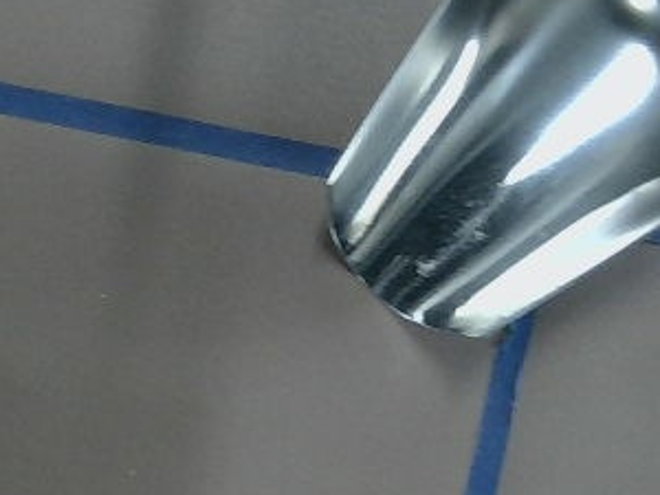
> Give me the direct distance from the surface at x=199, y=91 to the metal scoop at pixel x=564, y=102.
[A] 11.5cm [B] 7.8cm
A
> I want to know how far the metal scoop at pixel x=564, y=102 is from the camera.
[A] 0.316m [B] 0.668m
A
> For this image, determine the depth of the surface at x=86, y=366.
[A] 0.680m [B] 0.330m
B
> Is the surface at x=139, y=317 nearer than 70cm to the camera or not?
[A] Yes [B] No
A
